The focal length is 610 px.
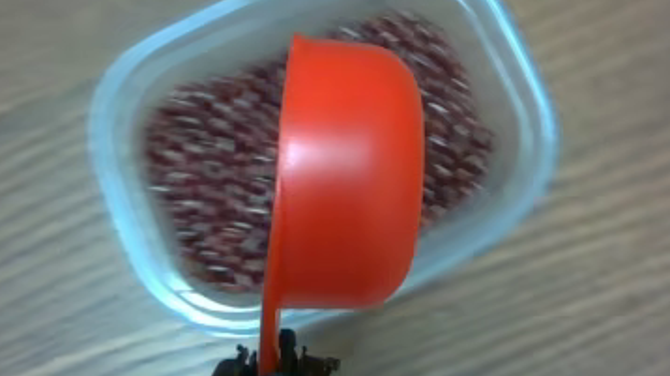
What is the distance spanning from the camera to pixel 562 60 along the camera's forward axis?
0.304 metres

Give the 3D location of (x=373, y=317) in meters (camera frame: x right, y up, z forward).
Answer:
(0.017, -0.059, 0.280)

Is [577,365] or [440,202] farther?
[577,365]

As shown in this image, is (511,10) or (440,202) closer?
(440,202)

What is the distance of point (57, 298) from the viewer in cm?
27.0

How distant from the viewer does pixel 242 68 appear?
255mm

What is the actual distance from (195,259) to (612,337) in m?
0.192

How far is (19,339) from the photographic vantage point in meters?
0.266

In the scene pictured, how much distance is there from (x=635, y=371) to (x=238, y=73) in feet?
0.727

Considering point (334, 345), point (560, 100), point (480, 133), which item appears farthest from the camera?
point (560, 100)

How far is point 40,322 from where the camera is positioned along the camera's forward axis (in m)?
0.268

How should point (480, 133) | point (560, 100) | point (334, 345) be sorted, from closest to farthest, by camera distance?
point (480, 133) < point (334, 345) < point (560, 100)

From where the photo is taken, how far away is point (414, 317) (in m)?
0.281

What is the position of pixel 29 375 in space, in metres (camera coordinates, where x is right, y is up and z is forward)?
(-0.138, -0.084, 0.264)

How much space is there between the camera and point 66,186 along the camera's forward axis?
10.92 inches

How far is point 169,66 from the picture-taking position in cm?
22.4

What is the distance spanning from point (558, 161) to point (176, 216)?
0.591 ft

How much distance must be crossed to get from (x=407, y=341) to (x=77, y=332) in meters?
0.149

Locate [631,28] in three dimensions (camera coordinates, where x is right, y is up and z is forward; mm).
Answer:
(146, 79, 309)

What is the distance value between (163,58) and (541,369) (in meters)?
0.212

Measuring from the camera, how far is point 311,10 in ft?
0.772

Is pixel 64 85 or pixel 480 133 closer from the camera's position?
pixel 480 133

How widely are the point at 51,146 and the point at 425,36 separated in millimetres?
180
